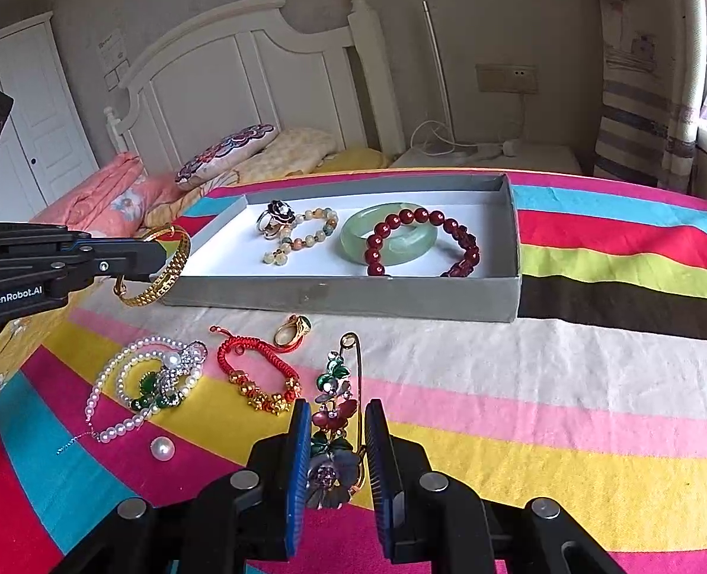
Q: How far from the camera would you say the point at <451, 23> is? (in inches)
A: approximately 33.2 inches
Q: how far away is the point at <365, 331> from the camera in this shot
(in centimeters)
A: approximately 22.3 centimeters
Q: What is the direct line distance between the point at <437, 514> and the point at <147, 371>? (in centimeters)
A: approximately 24.3 centimeters
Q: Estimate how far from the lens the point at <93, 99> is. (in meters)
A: approximately 1.539 meters
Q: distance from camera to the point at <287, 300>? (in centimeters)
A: approximately 24.6 centimeters
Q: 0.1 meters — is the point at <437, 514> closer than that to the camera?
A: yes
